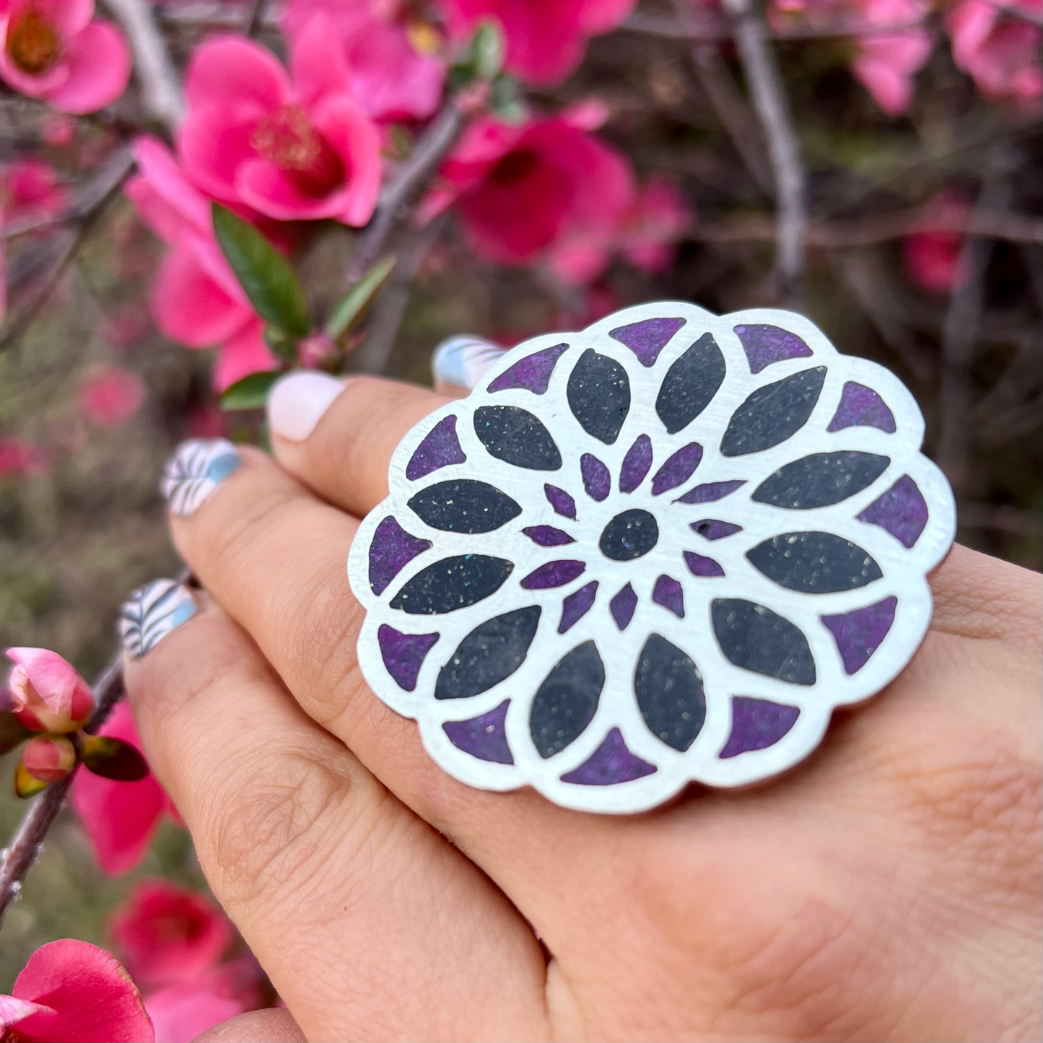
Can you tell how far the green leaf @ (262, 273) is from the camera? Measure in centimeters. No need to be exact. Approx. 18 centimeters
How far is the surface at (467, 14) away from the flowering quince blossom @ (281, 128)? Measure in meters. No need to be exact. Approx. 0.04 meters
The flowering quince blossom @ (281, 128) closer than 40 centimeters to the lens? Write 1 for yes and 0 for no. 1
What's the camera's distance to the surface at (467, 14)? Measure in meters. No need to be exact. Approx. 0.22 meters
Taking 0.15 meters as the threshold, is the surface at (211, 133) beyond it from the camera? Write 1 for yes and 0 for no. 1
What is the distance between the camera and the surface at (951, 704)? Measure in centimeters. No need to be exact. Approx. 14 centimeters
